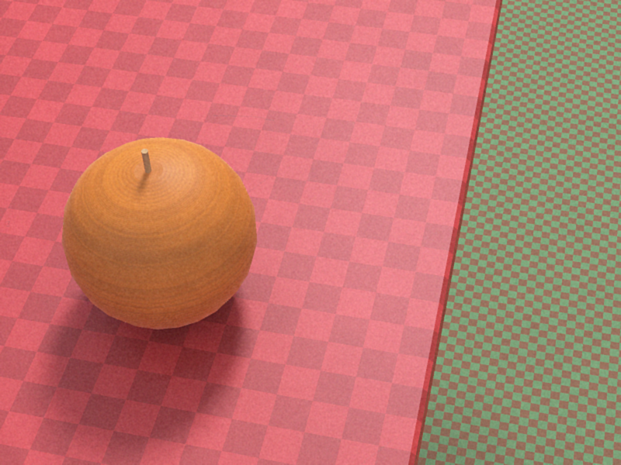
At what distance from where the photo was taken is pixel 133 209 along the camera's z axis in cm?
40.7

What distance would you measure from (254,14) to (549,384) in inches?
36.42

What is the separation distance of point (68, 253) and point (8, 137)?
13.0cm

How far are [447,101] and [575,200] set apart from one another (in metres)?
1.11

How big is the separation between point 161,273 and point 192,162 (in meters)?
0.04

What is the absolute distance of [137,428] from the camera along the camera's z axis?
42.4 centimetres

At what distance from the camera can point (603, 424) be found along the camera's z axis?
4.455 ft

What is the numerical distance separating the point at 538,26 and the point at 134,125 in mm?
1429

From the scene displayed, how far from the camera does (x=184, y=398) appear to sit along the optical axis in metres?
0.43

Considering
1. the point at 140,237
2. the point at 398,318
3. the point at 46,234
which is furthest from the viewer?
the point at 46,234

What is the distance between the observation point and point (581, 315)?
146.6cm

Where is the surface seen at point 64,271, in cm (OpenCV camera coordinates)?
(-10.4, 1.7, 47.5)

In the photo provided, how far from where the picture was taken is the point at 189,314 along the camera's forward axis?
42.5cm

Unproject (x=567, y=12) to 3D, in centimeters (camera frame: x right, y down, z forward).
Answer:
(43.0, -36.9, 187.9)

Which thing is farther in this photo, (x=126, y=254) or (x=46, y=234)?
(x=46, y=234)

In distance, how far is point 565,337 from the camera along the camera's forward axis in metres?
1.44

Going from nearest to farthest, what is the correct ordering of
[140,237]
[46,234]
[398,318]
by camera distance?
[140,237] < [398,318] < [46,234]

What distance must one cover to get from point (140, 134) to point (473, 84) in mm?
162

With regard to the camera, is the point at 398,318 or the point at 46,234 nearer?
the point at 398,318

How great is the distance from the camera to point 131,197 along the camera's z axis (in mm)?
409

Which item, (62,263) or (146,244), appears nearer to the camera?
(146,244)

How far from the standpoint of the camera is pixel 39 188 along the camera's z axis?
1.665 ft

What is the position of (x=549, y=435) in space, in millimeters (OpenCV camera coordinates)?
(288, 245, 1349)
